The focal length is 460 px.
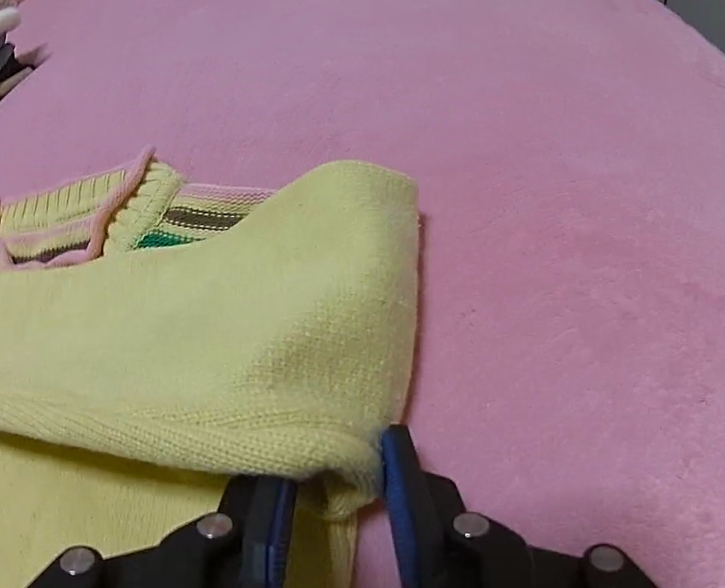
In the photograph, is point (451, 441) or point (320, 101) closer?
point (451, 441)

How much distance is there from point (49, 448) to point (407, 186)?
0.16 meters

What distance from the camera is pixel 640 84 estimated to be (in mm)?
267

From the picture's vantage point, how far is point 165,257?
16.5 cm

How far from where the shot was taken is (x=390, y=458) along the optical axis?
101mm

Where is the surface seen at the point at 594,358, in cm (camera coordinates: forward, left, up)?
(14.1, -7.9, -2.1)

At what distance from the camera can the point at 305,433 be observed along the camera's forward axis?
0.335 feet

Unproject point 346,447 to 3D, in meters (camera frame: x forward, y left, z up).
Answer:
(0.102, 0.003, -0.036)

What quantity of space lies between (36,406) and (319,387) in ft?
0.31

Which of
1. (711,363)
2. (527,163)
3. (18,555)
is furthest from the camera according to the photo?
(527,163)

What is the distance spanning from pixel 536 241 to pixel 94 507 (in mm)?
187

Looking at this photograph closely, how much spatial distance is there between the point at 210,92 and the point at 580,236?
0.812ft

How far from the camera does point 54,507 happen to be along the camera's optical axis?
0.11 meters

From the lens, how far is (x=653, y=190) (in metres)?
0.19

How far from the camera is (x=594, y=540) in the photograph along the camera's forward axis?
104 mm

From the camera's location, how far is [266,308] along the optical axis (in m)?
0.13

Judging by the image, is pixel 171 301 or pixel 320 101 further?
pixel 320 101
